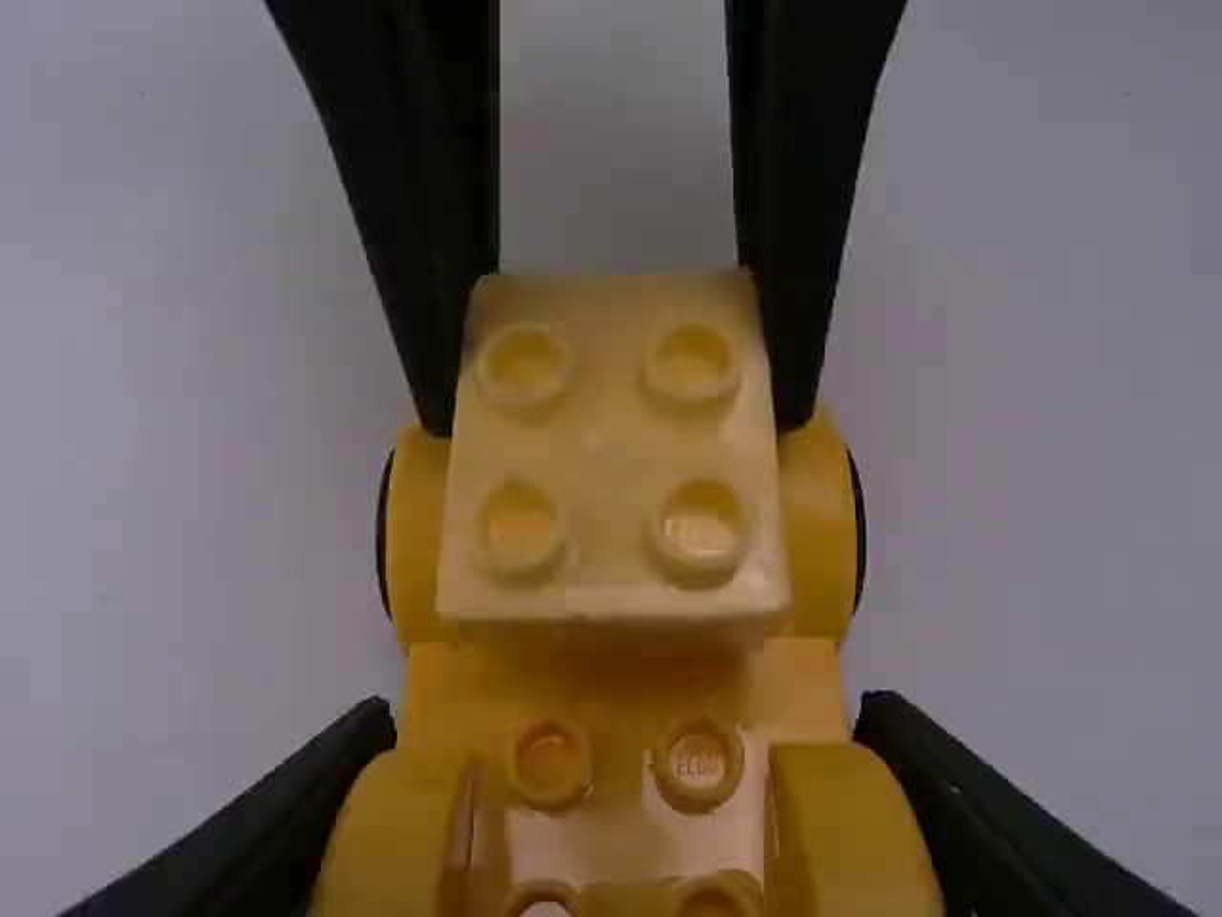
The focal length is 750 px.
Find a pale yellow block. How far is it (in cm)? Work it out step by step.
Pixel: (566, 539)
Edge pixels: (449, 462), (775, 457)
Size in pixels = sqrt((775 - 449)^2 + (462 - 457)^2) = 326 px
Physical size: about 3.3 cm
Depth = focal length * physical size / size in pixels = 750 * 3.3 / 326 = 7.6 cm
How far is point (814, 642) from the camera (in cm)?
8.6
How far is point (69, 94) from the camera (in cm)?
18.5
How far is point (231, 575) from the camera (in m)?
0.116
